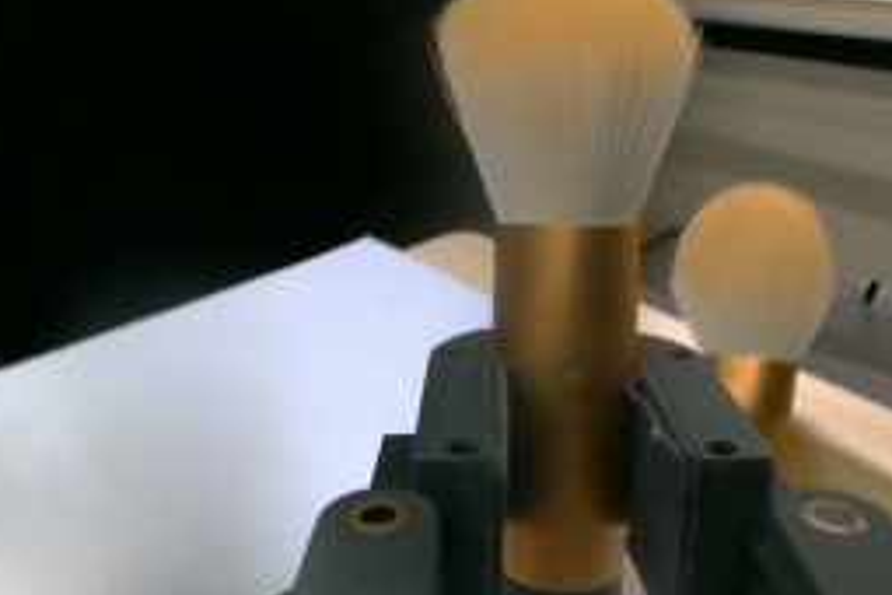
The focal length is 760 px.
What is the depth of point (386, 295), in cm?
55.2
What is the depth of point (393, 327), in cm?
51.2
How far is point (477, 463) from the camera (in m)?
0.07
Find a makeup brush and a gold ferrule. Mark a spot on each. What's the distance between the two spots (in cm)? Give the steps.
Makeup brush: at (568, 103), depth ≈ 8.2 cm
Gold ferrule: at (568, 267), depth ≈ 8.7 cm
Difference in the image plane ≈ 1.7 cm
Depth difference = 8.7 - 8.2 = 0.5 cm
Straight-line distance = √(difference in the image plane² + depth difference²) = √(1.7² + 0.5²) = 1.8 cm
